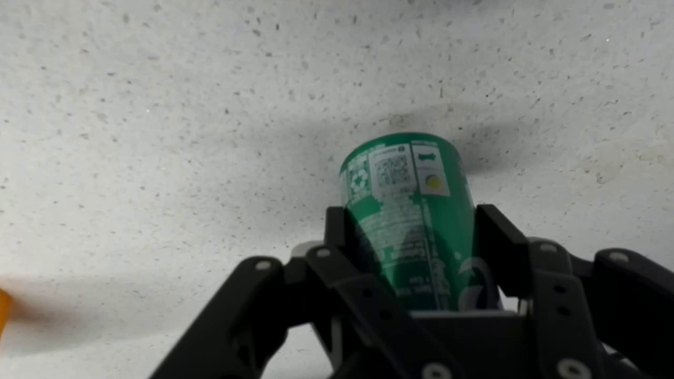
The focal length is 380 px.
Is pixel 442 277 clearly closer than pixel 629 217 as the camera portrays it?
Yes

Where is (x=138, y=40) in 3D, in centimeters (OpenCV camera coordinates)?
(-7.6, -5.5, 14.5)

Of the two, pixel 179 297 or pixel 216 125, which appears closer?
pixel 216 125

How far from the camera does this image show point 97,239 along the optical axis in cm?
22.6

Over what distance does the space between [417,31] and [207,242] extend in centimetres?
17.4

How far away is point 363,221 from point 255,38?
83 millimetres

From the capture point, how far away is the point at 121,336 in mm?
318

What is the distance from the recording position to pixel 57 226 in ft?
0.699

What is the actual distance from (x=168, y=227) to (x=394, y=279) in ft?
0.503

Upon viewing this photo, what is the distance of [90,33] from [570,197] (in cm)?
27.7

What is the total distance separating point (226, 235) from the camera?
0.239 meters

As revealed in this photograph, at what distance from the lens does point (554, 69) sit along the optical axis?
7.04 inches

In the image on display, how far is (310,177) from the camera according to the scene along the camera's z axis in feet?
0.691

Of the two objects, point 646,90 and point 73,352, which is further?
point 73,352

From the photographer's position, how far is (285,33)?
151 millimetres

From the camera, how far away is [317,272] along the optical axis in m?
0.112

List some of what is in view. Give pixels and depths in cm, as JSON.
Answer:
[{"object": "small green cylindrical can", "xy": [405, 163], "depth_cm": 15.4}]

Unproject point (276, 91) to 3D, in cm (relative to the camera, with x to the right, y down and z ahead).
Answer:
(-2.8, -4.1, 16.9)
